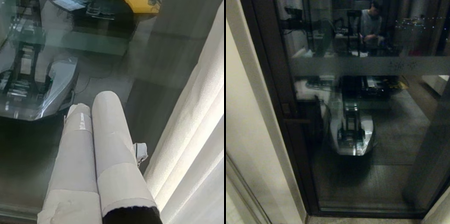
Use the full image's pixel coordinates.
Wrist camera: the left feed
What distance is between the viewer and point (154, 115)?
74.9 cm

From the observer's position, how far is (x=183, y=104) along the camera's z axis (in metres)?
0.71

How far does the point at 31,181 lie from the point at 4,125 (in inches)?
10.76

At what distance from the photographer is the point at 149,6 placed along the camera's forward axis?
568 millimetres

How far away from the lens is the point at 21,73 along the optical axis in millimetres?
663

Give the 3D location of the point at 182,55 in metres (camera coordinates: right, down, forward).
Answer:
(0.148, -0.120, 0.635)

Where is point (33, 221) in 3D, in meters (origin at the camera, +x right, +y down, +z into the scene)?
(-0.326, 0.456, 1.090)

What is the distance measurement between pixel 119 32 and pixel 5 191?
29.31 inches

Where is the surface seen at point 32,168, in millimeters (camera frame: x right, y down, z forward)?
(-269, 191, 904)

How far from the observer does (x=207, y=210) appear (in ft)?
3.04

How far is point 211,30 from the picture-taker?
1.958 feet

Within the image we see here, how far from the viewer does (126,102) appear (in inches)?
28.55

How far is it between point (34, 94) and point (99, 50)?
0.21 m

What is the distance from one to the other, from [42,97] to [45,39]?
6.49 inches

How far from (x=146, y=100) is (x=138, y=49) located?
14.2cm

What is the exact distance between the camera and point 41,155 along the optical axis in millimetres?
859

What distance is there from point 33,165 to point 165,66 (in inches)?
20.89

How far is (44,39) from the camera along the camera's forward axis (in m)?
0.61
